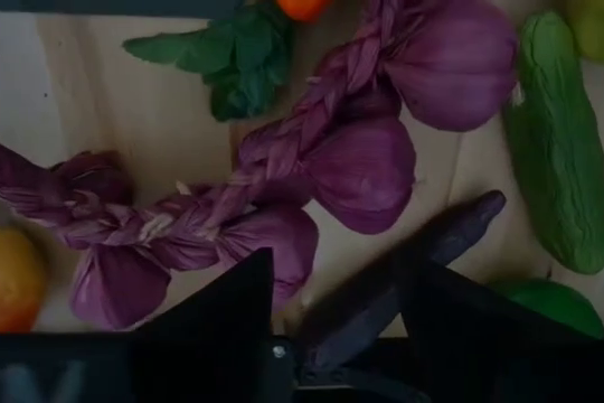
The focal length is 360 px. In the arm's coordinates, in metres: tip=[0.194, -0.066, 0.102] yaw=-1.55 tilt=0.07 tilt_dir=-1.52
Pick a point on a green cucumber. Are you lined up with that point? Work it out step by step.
Green cucumber: at (549, 116)
Where the gripper would land: (325, 214)
Gap right in the image ≈ 0.121 m
Gap up in the image ≈ 0.033 m
Image right, in the arm's axes = (cos(yaw), sin(yaw)) = (cos(-1.55), sin(-1.55)) = (0.021, -1.000)
Image up, in the arm's axes = (-sin(yaw), cos(yaw)) = (1.000, 0.021)
Move = gap right · image right + gap up · image up = 0.121 · (0.021, -1.000) + 0.033 · (1.000, 0.021) = (0.036, -0.120) m
New position = tip + move = (0.194, -0.066) + (0.036, -0.120) = (0.230, -0.186) m
Distance to move = √(0.036² + (-0.120)²) = 0.125 m
Lined up (within 0.02 m)? 0.125 ≥ 0.02, so no
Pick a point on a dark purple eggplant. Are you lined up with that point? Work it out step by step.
Dark purple eggplant: at (346, 320)
Where the gripper would land: (325, 214)
Gap right in the image ≈ 0.019 m
Gap up in the image ≈ -0.093 m
Image right, in the arm's axes = (cos(yaw), sin(yaw)) = (cos(-1.55), sin(-1.55)) = (0.021, -1.000)
Image up, in the arm's axes = (-sin(yaw), cos(yaw)) = (1.000, 0.021)
Move = gap right · image right + gap up · image up = 0.019 · (0.021, -1.000) + (-0.093) · (1.000, 0.021) = (-0.093, -0.021) m
New position = tip + move = (0.194, -0.066) + (-0.093, -0.021) = (0.101, -0.087) m
Distance to move = √((-0.093)² + (-0.021)²) = 0.095 m
Lined up (within 0.02 m)? 0.095 ≥ 0.02, so no
